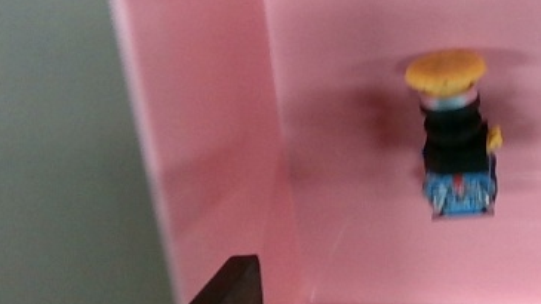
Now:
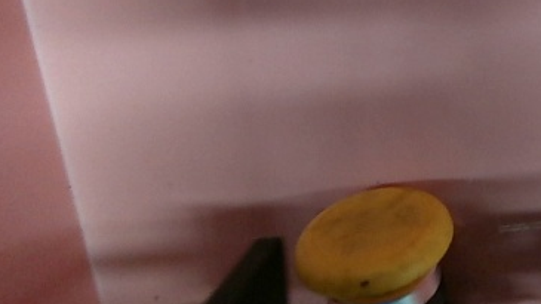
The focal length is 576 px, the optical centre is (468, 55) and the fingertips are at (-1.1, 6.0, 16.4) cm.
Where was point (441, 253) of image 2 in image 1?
[481, 73]
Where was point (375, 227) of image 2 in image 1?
[448, 61]
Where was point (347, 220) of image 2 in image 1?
[432, 59]
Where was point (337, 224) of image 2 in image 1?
[426, 61]
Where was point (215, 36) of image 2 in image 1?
out of view
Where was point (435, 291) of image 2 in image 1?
[475, 98]
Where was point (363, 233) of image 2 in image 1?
[440, 68]
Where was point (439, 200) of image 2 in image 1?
[479, 54]
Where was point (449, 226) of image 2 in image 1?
[484, 68]
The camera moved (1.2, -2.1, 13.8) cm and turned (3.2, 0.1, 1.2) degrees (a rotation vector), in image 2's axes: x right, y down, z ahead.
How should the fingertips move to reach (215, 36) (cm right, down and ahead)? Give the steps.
In image 1: out of view, so can't triangulate
Depth by eye ≈ 15.4 cm
Right of the camera = (x - centre x) × depth / focal length = (215 - 468) × 15.4 / 576 = -6.8 cm
Down from the camera = (y - centre y) × depth / focal length = (36 - 55) × 15.4 / 576 = -0.5 cm
From the fingertips = (right, down, depth) - fingertips = (-6.8, -0.5, 15.4) - (-1.1, 6.0, 16.4) = (-5.7, -6.5, -1.0) cm
If I closed now, would that point be between the fingertips? no
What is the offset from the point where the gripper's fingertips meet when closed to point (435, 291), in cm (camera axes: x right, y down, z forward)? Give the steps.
In image 1: (475, 98)
Lens distortion: small
Corrected for the turn = (475, 98) rotated by (-3.2, -0.1, -1.2) degrees = (475, 130)
Shift in y = 130 - 291 = -161 px
Pixels from centre = 130 - 55 = 75 px
Depth = (focal length × move down - pixels from centre × move ahead) / shift = (576 × (-2.1) - 75 × 13.8) / (-161) = (-1209.6 - 1035) / (-161) = -2244.6 / (-161) = 13.9 cm
Right of the camera = (x - centre x) × depth / focal length = (435 - 468) × 13.9 / 576 = -0.8 cm
Down from the camera = (y - centre y) × depth / focal length = (291 - 55) × 13.9 / 576 = 5.7 cm
From the fingertips = (right, down, depth) - fingertips = (-0.8, 5.7, 13.9) - (-1.1, 6.0, 16.4) = (0.3, -0.3, -2.5) cm
If I closed now, would that point be between the fingertips? yes
